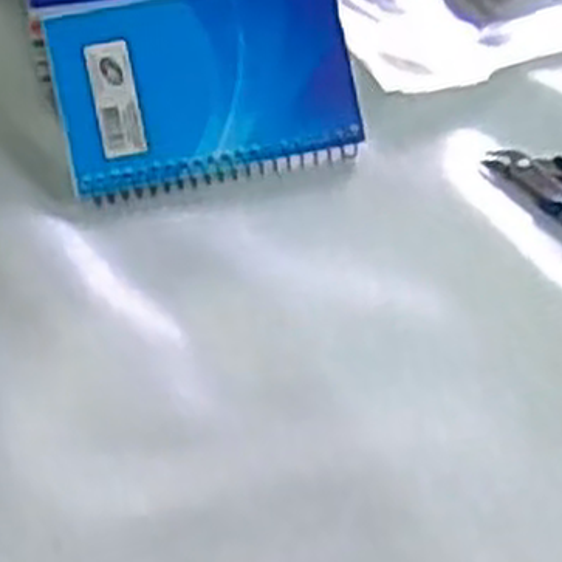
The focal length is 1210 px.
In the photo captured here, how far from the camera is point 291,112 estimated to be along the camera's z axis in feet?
1.798

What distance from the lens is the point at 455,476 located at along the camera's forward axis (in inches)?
17.74

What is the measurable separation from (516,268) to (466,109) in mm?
98

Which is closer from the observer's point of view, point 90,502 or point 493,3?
point 90,502

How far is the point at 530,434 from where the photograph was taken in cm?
46.1

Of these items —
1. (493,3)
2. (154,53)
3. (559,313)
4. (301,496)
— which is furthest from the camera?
(493,3)

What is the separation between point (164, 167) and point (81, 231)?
0.156ft

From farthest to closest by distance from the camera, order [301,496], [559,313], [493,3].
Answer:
1. [493,3]
2. [559,313]
3. [301,496]

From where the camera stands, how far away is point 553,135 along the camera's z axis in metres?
0.563

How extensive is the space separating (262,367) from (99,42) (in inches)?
6.70

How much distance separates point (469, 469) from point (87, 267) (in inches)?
7.14

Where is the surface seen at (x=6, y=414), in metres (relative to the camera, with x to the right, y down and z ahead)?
(-0.108, 0.052, 0.467)

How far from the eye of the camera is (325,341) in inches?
19.14

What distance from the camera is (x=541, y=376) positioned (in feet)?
1.564

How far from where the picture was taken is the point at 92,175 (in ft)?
1.754

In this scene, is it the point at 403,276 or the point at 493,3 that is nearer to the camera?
the point at 403,276

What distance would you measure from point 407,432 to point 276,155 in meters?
0.151

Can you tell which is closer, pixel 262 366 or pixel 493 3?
pixel 262 366

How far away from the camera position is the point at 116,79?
1.774 ft

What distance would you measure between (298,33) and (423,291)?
0.442ft

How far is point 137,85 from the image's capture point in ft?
1.778

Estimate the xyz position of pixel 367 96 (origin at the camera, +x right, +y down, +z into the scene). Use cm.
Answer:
(4.0, -8.6, 58.1)

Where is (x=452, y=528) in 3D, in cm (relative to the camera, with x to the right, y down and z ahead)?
(6.2, 8.9, 43.7)
